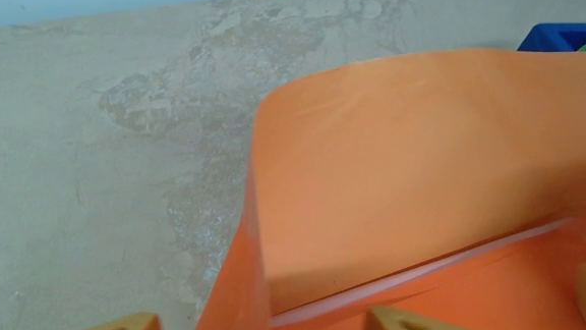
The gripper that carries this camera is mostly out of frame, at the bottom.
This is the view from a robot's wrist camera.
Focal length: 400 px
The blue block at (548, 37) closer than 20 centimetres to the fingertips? no
